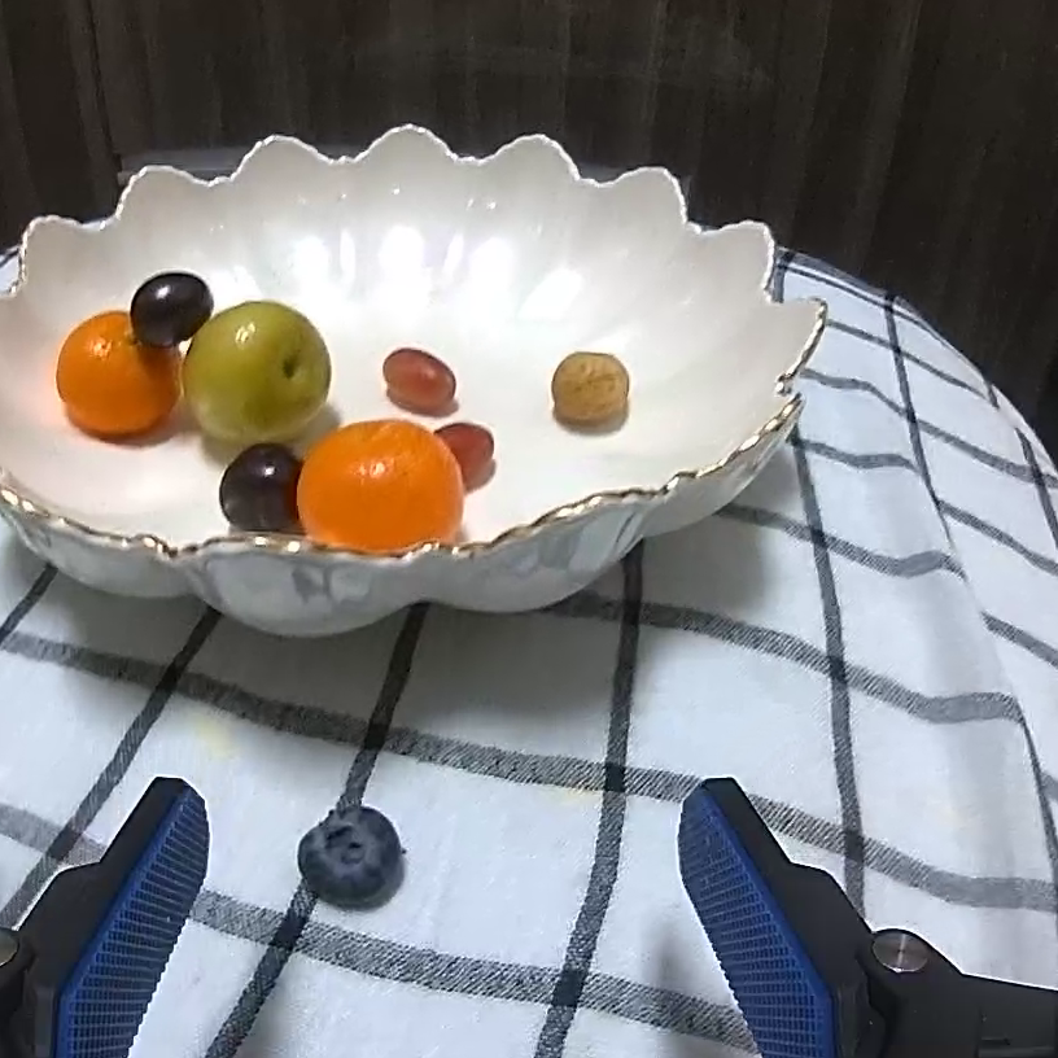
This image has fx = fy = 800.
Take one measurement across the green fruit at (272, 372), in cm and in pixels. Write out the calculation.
True size ~ 4.8 cm
Edge pixels: (183, 372), (331, 372)
Size in pixels = 331 - 183 = 148 px
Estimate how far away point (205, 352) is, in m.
0.237
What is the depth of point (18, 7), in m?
0.591
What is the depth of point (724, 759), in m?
0.184
